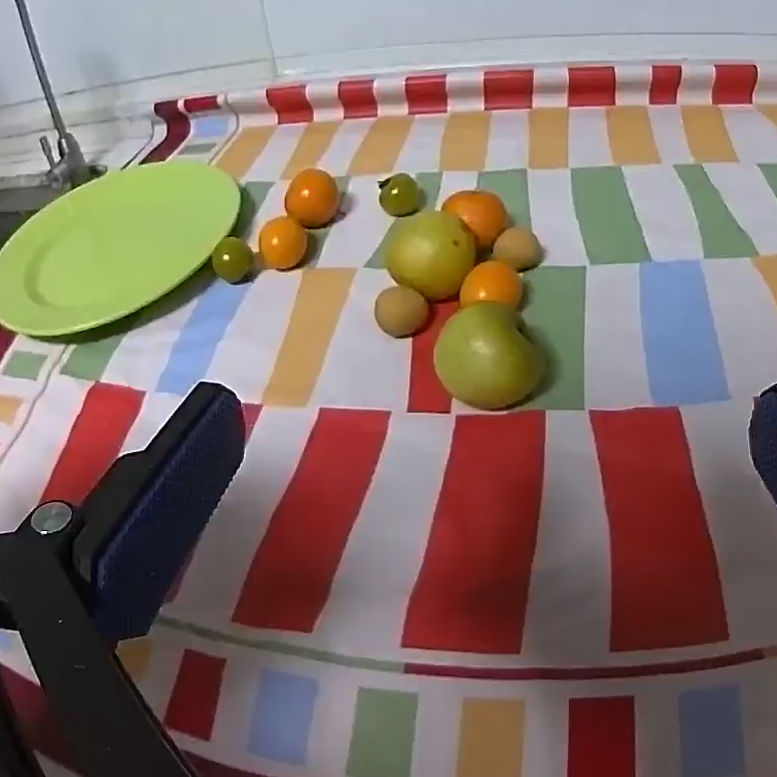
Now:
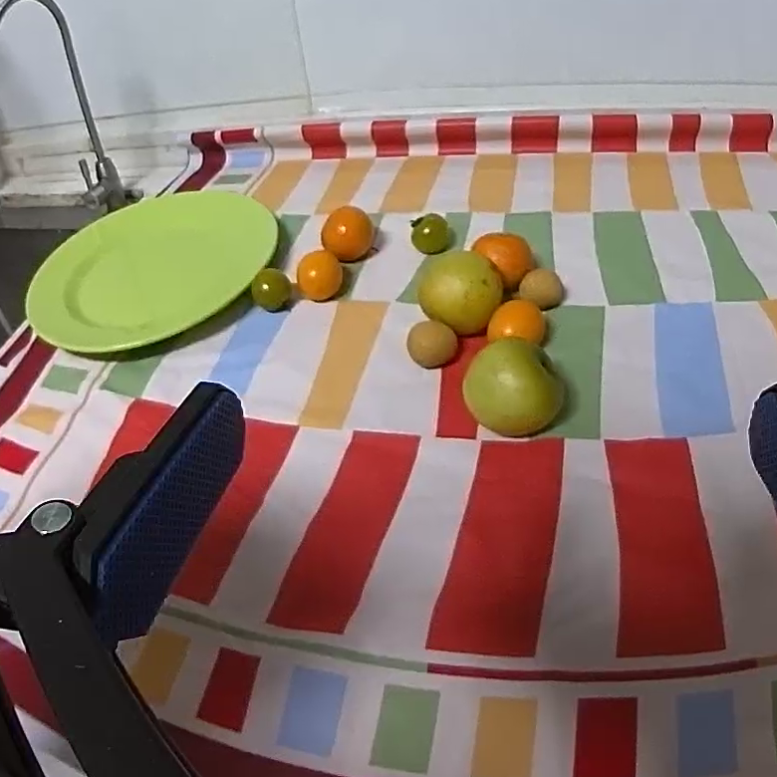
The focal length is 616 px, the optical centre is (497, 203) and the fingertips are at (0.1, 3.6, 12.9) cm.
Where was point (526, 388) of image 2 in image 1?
[502, 356]
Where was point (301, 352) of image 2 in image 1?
[264, 325]
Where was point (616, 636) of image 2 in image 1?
[608, 628]
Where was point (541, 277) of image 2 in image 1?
[516, 236]
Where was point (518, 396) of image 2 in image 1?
[493, 366]
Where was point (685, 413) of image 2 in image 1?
[676, 380]
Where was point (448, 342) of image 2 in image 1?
[418, 308]
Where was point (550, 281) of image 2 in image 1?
[526, 240]
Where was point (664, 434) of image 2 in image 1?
[654, 403]
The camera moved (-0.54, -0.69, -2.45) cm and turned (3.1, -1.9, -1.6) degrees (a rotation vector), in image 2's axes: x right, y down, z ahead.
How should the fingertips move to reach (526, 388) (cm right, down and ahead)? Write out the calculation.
Match in image 1: (502, 356)
Lens distortion: small
Corrected for the turn = (502, 356) rotated by (-3.1, 1.9, 1.6) degrees = (518, 392)
Disparity in x = 518 − 526 = -8 px, too small to triangulate
Estimated depth ≈ 27.8 cm
Right of the camera ≈ 1.4 cm
Down from the camera ≈ 8.6 cm
From the fingertips = (right, down, depth) − fingertips = (1.4, 8.6, 27.8) − (0.1, 3.6, 12.9) = (1.3, 5.0, 14.9) cm
Between the fingers? no
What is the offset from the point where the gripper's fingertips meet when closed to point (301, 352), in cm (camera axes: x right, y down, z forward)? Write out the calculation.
Match in image 1: (264, 325)
Lens distortion: too large to triangulate
Estimated depth ≈ 35.8 cm
Right of the camera ≈ -12.1 cm
Down from the camera ≈ 9.2 cm
From the fingertips = (right, down, depth) − fingertips = (-12.1, 9.2, 35.8) − (0.1, 3.6, 12.9) = (-12.2, 5.6, 22.9) cm
Between the fingers? no
